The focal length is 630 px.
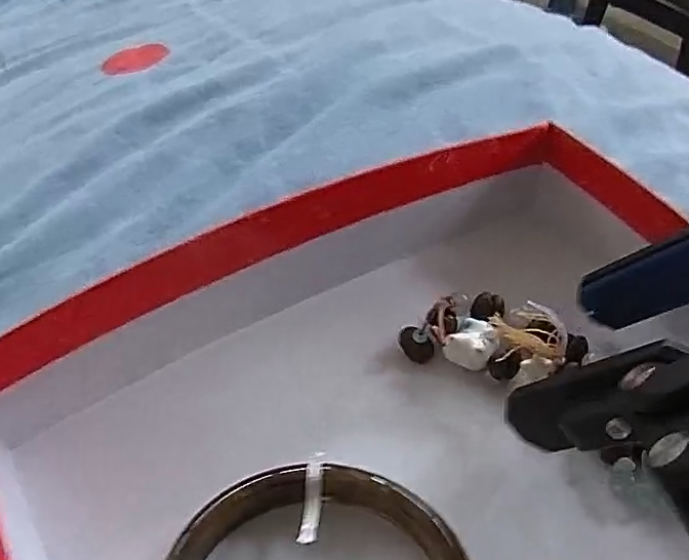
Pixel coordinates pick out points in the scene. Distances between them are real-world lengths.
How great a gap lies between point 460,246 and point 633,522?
4.17 inches

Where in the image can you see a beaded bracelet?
(487, 347)

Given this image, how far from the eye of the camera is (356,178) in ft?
0.60

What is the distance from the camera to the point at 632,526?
141mm

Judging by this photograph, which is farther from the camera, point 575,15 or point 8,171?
point 575,15

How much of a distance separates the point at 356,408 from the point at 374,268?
2.09 inches

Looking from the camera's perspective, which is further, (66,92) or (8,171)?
(66,92)

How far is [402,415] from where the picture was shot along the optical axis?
0.17 m

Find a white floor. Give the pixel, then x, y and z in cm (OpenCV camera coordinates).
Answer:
[119, 492], at (-5.9, 5.3, 15.0)

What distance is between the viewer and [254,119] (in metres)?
0.29

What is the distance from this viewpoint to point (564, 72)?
325 mm

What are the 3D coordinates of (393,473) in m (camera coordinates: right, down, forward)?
(0.013, 0.049, 0.154)

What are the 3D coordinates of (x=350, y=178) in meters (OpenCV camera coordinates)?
(0.002, -0.029, 0.180)

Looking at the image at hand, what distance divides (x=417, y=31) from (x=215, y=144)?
167 mm

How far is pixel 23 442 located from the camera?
15.9cm

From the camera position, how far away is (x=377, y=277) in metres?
0.20

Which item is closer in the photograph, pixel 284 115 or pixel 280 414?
pixel 280 414

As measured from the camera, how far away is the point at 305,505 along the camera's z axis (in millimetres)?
144

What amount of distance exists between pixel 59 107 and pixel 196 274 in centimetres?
23.3
